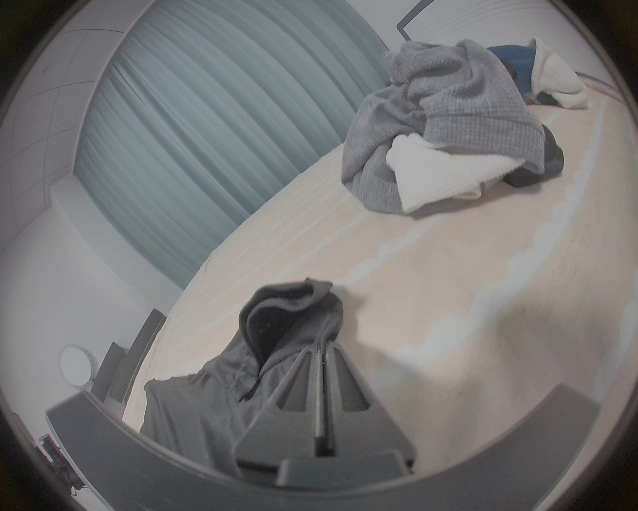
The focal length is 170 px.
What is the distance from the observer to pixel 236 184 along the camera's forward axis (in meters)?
1.300

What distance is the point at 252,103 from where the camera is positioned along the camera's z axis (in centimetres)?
94.4

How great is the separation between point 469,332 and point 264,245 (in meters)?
0.371

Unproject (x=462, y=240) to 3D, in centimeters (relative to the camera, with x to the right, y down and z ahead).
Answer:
(9.7, -1.0, 9.4)

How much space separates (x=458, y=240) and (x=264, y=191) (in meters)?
1.464

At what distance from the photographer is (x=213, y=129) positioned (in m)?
1.020

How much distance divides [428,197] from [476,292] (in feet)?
0.245

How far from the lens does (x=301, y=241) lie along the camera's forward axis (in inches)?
9.91

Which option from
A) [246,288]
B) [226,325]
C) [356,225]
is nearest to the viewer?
[356,225]

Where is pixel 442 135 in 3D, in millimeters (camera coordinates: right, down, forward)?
(85, -82, 86)

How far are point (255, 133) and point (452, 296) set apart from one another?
146.7cm

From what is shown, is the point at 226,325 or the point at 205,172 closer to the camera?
the point at 226,325

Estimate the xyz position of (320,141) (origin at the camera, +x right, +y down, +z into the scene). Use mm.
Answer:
(15, -840, 1136)

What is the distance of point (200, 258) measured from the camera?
1.739 m

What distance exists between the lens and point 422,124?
0.135 meters

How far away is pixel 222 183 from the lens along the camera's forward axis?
1.283m

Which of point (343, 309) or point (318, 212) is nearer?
point (343, 309)

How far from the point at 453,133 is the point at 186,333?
55.6 cm

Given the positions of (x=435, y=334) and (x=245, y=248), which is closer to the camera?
(x=435, y=334)

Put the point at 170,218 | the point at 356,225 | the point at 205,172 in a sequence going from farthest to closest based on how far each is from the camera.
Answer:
1. the point at 170,218
2. the point at 205,172
3. the point at 356,225

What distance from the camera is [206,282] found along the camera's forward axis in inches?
22.18

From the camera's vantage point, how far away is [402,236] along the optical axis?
0.134 m

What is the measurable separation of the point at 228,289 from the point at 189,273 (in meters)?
2.113
